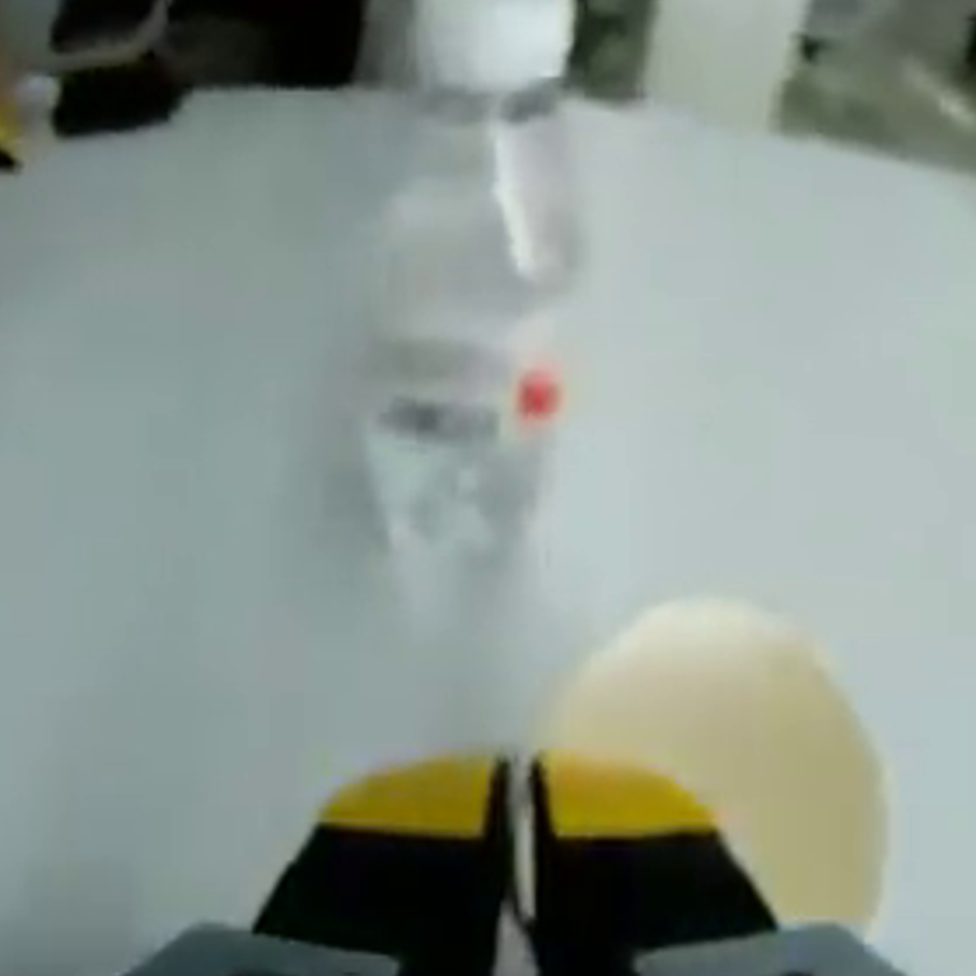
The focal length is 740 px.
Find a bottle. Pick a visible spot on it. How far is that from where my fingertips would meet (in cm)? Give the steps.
Where the fingertips would meet: pixel (569, 729), depth ≈ 12.8 cm
Bottle: pixel (484, 218), depth ≈ 15.0 cm
Forward = object depth - fingertip depth = 15.0 - 12.8 = 2.2 cm
Right of the fingertips ≈ -1.6 cm
Down from the fingertips ≈ -9.8 cm
Straight-line distance = √(forward² + right² + down²) = √(2.2² + (-1.6)² + (-9.8)²) = 10.2 cm
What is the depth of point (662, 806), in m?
0.089
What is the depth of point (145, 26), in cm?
129.2
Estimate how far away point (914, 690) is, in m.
0.223
